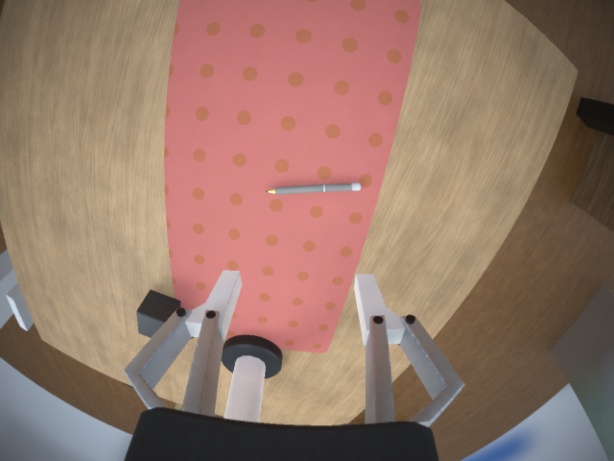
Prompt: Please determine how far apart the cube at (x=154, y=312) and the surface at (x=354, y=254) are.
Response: About 24.9 cm.

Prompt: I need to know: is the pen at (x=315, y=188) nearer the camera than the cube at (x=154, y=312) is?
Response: Yes.

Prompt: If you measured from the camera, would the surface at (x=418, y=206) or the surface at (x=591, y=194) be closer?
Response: The surface at (x=418, y=206).

